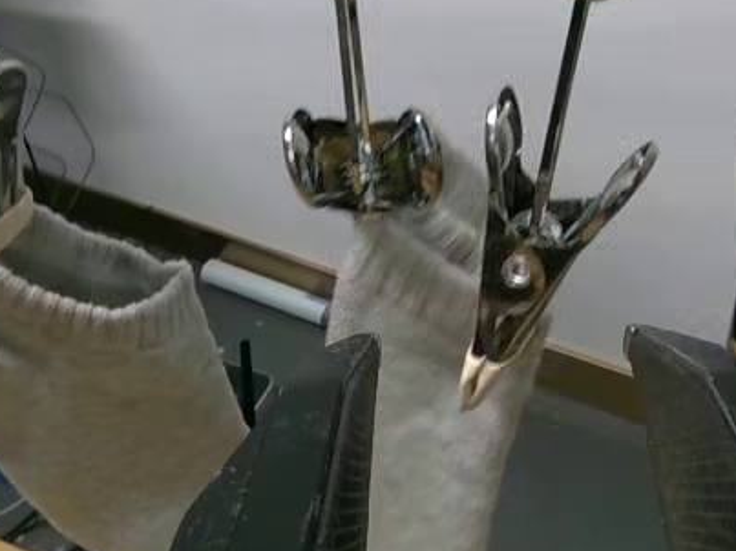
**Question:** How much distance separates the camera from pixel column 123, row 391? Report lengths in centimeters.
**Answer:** 21.8

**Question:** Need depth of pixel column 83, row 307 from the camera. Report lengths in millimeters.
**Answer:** 196

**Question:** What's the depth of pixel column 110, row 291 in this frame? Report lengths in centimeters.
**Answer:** 21.8

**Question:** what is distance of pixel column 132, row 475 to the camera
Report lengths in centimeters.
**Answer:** 24.1

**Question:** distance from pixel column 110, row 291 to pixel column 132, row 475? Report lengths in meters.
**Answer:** 0.065

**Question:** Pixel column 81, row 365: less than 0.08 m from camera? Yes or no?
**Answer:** no

